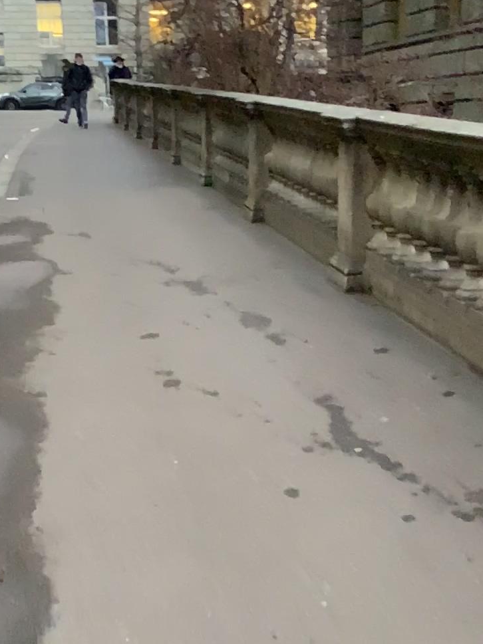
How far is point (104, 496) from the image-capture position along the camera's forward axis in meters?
3.59

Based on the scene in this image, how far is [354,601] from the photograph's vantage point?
112 inches

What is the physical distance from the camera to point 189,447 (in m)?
4.00

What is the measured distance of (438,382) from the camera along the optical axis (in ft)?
15.4

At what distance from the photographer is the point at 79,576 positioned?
9.98ft

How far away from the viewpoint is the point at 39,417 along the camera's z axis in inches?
173

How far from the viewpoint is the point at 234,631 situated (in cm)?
272

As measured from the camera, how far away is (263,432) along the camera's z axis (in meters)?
4.13
